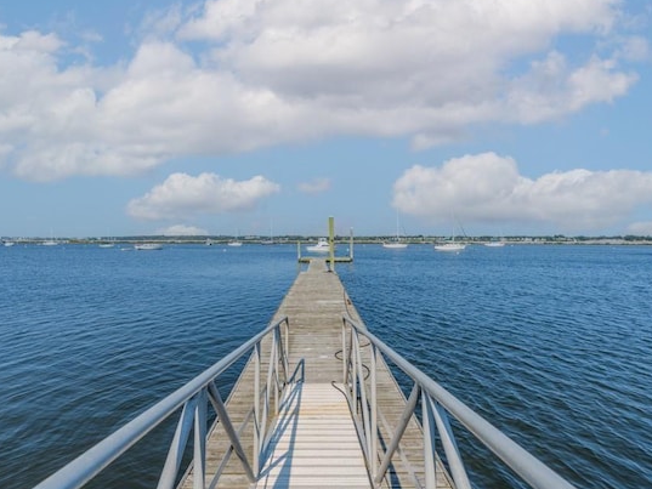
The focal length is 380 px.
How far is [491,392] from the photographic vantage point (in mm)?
11018

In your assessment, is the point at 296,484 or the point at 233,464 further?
the point at 233,464

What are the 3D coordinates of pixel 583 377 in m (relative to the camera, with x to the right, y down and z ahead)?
(8.22, 4.29, 12.20)

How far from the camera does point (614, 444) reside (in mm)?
8506

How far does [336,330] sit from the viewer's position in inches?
481

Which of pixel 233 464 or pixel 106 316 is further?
pixel 106 316

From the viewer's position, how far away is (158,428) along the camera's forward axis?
30.0 feet

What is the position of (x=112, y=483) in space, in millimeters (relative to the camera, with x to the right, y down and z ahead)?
(-3972, 4455, 6908)

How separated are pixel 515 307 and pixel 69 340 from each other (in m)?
24.2

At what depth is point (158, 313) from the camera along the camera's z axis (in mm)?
20872

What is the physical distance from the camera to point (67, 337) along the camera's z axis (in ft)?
52.2

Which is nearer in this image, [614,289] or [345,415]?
[345,415]

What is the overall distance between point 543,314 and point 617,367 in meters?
8.83

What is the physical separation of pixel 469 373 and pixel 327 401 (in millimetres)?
7693

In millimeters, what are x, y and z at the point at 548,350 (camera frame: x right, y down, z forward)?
(8754, 4191, 15026)

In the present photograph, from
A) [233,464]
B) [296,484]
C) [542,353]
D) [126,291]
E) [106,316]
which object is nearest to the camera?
[296,484]

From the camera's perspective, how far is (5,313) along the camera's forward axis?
2063cm

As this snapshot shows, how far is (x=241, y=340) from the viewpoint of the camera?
1568cm

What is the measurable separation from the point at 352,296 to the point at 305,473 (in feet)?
79.7

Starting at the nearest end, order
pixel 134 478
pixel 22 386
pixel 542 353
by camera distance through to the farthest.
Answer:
pixel 134 478 < pixel 22 386 < pixel 542 353

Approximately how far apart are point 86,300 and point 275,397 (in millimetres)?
24481

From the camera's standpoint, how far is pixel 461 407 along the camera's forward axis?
6.27ft

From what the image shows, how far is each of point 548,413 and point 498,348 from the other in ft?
17.6
